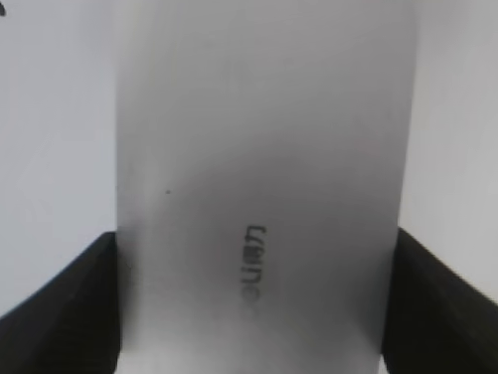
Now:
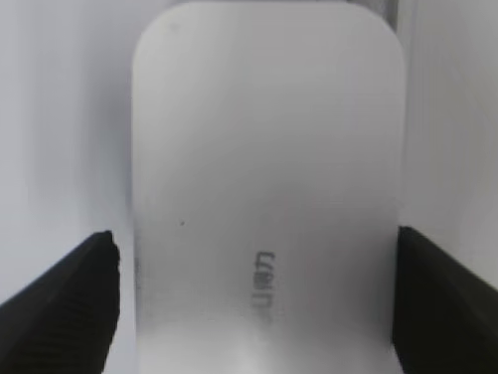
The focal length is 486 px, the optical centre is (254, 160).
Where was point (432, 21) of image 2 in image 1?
out of view
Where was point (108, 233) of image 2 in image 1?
on the gripper
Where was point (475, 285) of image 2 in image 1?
on the gripper
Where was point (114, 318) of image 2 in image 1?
on the gripper
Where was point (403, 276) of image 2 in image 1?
on the gripper
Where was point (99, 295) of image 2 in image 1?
on the gripper
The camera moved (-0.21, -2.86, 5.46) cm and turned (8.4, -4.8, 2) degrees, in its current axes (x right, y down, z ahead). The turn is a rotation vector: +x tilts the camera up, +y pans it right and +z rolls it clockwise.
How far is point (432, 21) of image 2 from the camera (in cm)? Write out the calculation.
In image 1: out of view, so can't triangulate
Depth ≈ 14.1 cm
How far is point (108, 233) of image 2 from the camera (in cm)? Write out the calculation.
In image 1: it moves with the camera, so can't triangulate
Depth ≈ 11.6 cm
